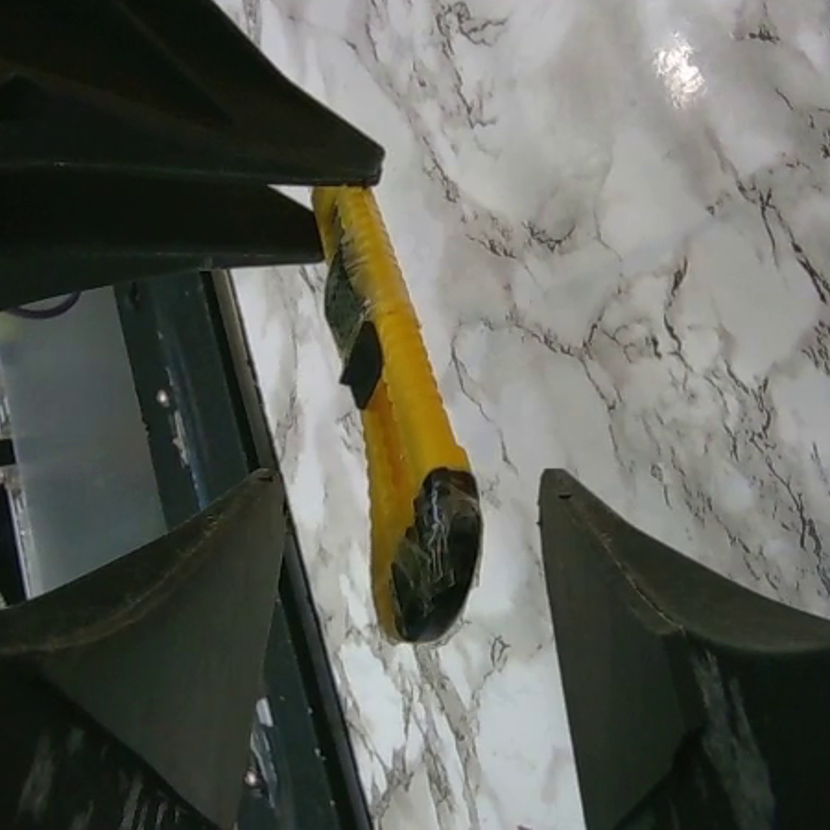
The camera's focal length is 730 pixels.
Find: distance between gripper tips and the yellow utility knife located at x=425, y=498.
3.3 cm.
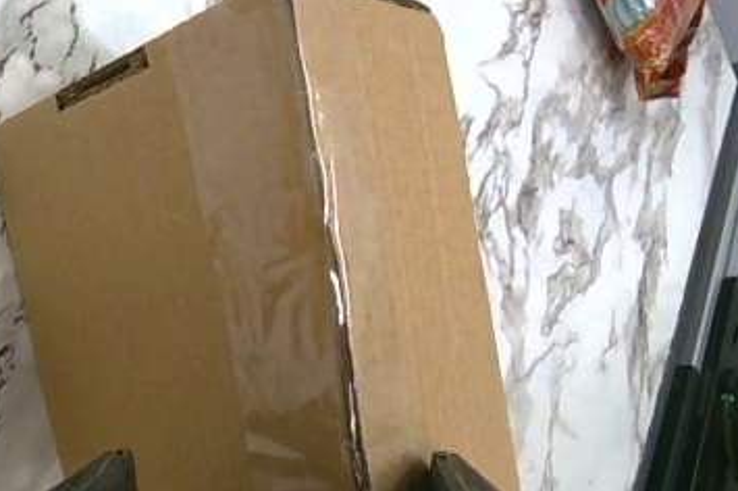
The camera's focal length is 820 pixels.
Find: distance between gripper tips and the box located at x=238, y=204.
4.8 cm.
